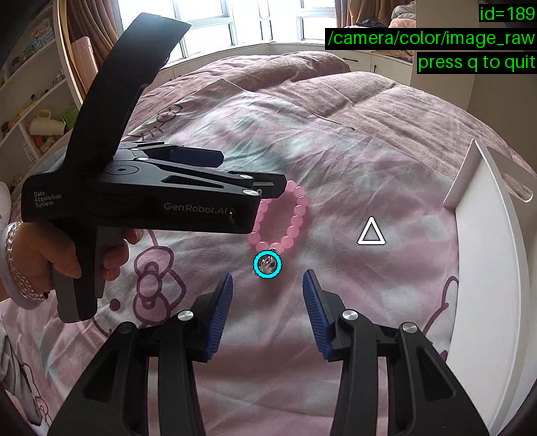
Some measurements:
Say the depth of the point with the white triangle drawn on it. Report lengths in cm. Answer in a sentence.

I'd estimate 18 centimeters.

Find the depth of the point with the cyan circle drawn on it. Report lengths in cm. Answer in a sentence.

It's roughly 18 centimeters from the lens.

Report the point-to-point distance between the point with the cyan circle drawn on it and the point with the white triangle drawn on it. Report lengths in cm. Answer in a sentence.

The distance is about 10 centimeters.

